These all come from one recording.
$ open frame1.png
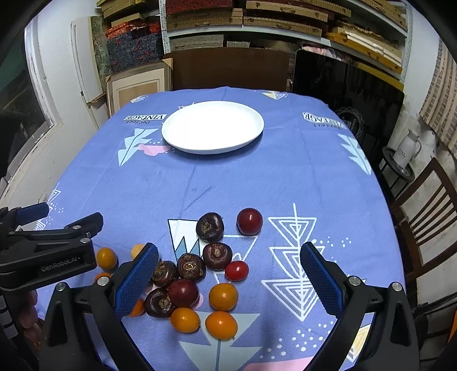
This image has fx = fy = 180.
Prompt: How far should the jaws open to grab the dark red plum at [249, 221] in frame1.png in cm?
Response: Approx. 3.9 centimetres.

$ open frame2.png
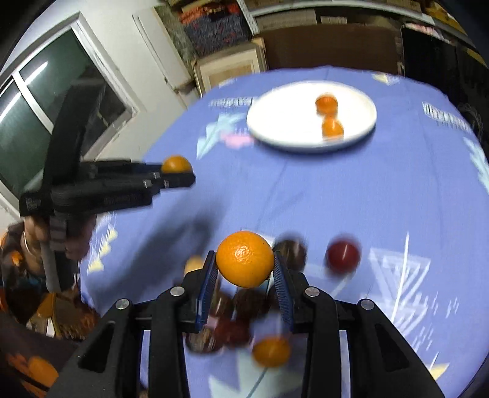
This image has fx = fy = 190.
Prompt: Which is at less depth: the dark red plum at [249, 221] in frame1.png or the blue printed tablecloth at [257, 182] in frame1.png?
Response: The dark red plum.

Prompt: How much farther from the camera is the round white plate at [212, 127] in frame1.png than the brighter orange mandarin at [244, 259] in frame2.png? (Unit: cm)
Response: 33.8 centimetres.

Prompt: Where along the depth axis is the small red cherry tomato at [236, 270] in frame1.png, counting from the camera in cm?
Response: Approx. 21.0 centimetres.

